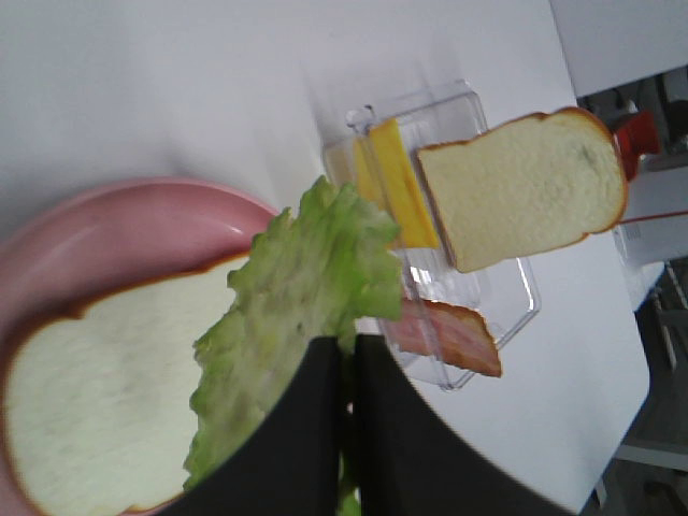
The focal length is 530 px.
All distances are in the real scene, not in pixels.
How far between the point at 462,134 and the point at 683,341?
319.5cm

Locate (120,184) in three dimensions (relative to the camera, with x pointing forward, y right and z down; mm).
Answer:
(246, -102, -23)

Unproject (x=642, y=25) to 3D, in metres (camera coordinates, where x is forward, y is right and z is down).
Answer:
(0.574, 0.322, -0.224)

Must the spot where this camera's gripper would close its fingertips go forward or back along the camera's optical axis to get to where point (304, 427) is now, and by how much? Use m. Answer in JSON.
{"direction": "back", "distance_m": 0.040}

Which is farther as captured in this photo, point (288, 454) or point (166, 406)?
point (166, 406)

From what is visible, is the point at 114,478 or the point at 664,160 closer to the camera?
the point at 114,478

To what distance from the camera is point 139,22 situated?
29.4cm

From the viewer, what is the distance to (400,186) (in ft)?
1.03

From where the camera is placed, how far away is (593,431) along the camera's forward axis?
574mm

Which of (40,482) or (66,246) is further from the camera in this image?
(66,246)

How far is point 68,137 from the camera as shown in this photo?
0.861 feet

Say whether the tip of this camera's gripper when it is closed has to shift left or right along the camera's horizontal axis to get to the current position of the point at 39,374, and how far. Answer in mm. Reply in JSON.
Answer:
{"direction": "left", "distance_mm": 125}

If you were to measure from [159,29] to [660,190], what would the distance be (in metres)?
1.87

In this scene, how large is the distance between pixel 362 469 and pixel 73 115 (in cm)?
23.8

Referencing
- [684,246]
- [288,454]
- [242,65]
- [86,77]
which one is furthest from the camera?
[684,246]

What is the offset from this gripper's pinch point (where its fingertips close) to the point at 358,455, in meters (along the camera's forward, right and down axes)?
(-0.016, 0.003, 0.012)

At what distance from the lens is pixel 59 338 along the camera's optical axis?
228mm

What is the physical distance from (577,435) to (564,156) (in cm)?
32.7

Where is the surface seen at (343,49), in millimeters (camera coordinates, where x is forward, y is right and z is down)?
(395, 1, -137)

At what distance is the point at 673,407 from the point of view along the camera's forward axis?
2.81m

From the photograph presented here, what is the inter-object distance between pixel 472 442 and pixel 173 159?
0.33 m

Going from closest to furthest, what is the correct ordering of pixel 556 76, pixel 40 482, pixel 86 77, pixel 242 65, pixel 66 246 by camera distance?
pixel 40 482 → pixel 66 246 → pixel 86 77 → pixel 242 65 → pixel 556 76

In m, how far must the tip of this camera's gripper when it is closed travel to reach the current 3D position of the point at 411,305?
0.23

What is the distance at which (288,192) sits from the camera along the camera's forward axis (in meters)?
0.35

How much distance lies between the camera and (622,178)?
36.8 cm

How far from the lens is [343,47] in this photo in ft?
1.30

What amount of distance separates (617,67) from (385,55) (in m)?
0.33
